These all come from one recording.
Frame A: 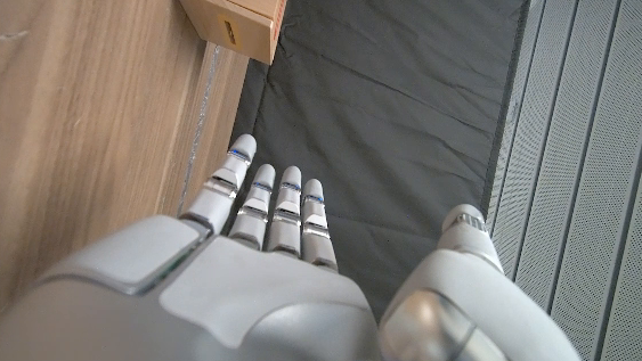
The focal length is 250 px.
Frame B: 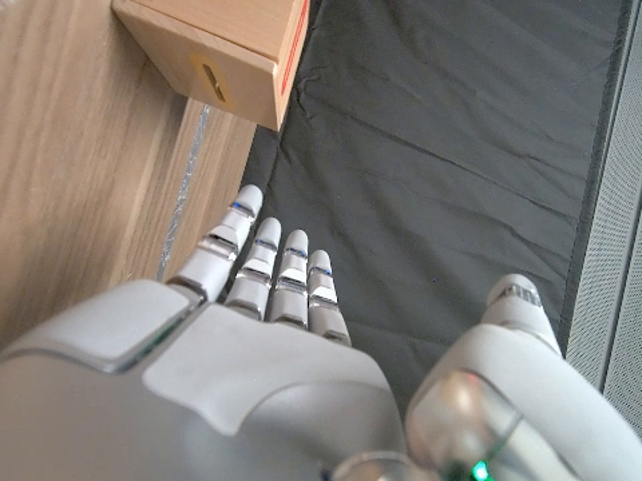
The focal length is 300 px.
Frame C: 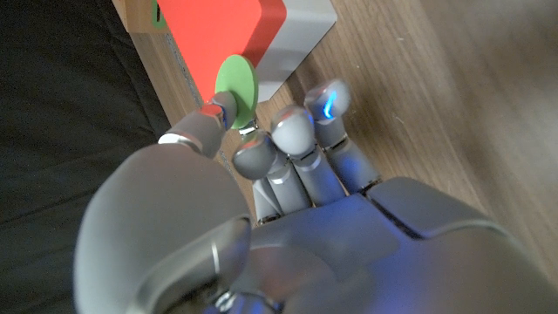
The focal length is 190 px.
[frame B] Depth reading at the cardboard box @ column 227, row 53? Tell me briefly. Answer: The depth is 16.9 centimeters.
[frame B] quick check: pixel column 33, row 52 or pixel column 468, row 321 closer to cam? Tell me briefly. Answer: Pixel column 33, row 52, by the look of it.
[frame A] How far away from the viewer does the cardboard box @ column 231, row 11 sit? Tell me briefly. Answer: I'd estimate 23.7 centimeters.
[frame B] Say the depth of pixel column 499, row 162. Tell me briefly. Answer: Somewhere near 72.1 centimeters.
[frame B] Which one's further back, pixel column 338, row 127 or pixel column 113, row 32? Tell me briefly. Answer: Farther: pixel column 338, row 127
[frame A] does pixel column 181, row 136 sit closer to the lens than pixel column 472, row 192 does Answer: yes
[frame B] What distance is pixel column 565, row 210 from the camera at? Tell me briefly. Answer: It's about 75.3 centimeters away.
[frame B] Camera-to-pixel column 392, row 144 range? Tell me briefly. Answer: 66.5 centimeters, roughly.
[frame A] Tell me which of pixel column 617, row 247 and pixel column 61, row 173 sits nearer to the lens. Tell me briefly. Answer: The nearer one is pixel column 61, row 173.
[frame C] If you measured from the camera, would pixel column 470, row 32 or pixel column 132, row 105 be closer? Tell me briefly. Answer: Should be pixel column 470, row 32.
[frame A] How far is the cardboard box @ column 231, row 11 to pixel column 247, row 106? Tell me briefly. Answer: My estimate is 43.6 centimeters.
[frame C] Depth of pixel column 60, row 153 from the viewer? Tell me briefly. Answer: 50.1 centimeters.
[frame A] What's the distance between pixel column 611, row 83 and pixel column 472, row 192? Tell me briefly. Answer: roughly 117.8 centimeters
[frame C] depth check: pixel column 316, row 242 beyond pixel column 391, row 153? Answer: no
